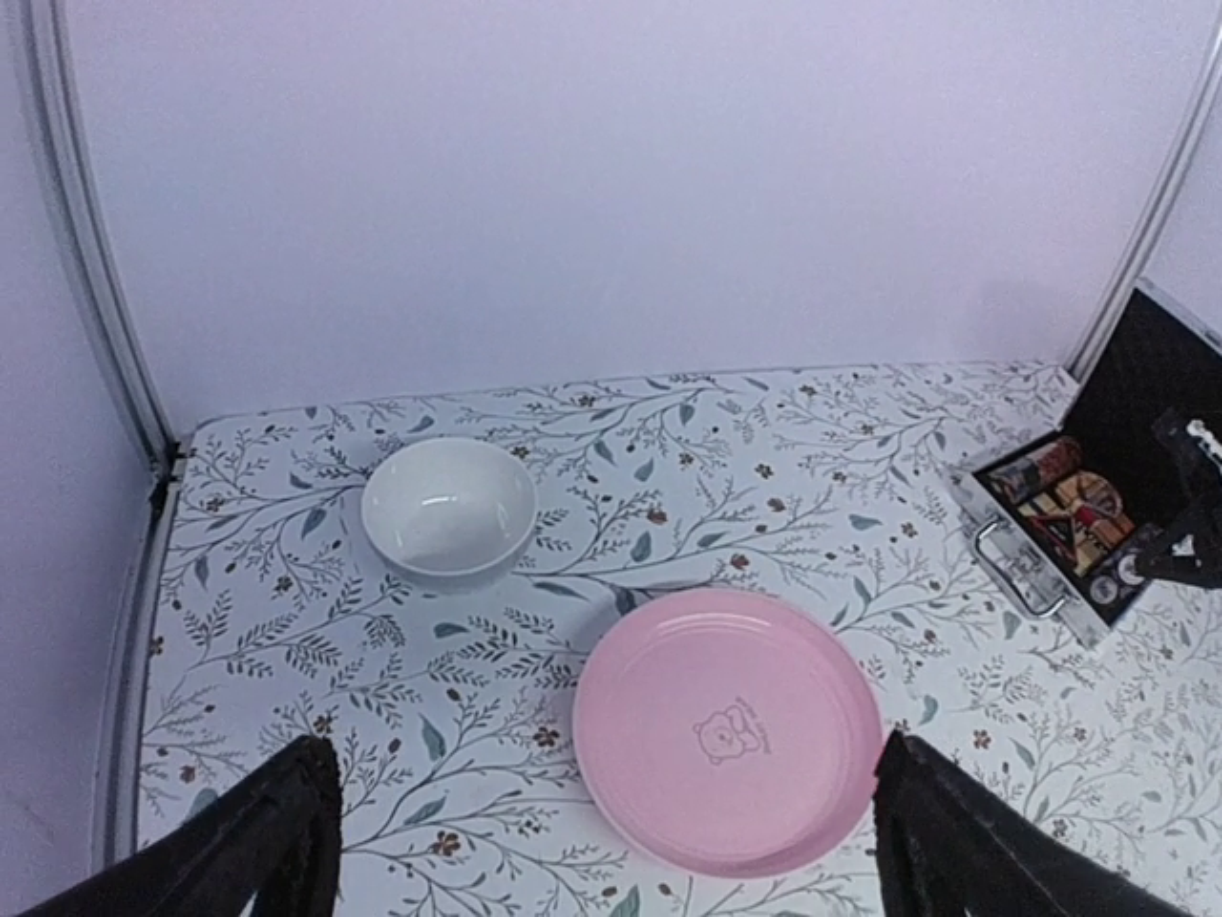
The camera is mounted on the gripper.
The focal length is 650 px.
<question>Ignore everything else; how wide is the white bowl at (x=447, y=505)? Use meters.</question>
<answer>Maybe 0.115 m.</answer>
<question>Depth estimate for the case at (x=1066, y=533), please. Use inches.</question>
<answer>That's 19.4 in.</answer>
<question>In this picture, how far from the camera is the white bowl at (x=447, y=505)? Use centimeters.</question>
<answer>Approximately 45.5 cm.</answer>
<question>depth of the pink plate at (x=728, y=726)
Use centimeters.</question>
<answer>Roughly 38.0 cm.</answer>
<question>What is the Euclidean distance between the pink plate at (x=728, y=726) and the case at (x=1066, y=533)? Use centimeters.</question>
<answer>approx 37.7 cm</answer>
